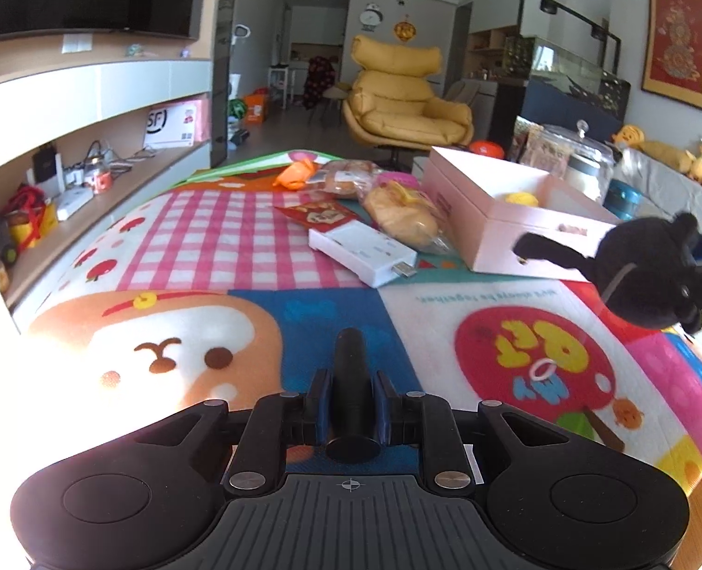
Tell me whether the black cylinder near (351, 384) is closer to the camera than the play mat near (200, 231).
yes
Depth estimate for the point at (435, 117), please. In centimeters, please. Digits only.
195.9
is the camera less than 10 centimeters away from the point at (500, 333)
no
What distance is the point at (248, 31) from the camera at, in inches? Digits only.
89.5
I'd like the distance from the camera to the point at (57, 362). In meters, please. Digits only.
0.149
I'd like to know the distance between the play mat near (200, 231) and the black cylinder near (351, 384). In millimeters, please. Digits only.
224
